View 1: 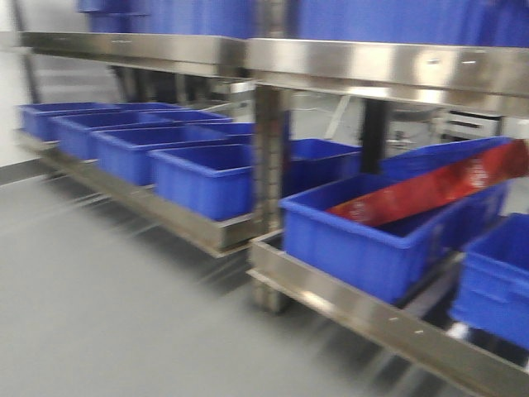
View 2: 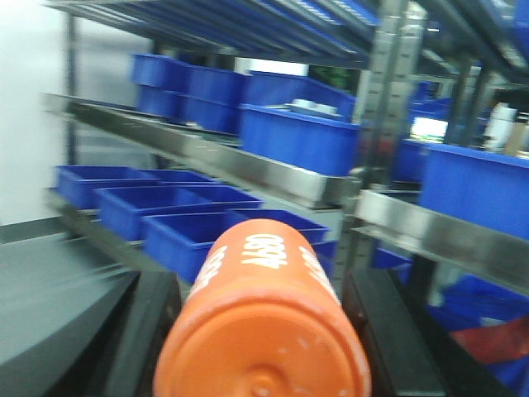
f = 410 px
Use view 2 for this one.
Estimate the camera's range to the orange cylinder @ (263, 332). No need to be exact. 84 mm
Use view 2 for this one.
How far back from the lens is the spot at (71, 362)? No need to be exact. 71 mm
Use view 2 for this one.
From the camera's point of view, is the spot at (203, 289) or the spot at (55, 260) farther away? The spot at (55, 260)
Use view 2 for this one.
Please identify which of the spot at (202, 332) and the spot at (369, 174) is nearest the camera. The spot at (202, 332)
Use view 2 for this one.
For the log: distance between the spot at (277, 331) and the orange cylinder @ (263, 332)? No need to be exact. 3 mm
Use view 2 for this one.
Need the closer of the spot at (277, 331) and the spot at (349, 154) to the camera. The spot at (277, 331)
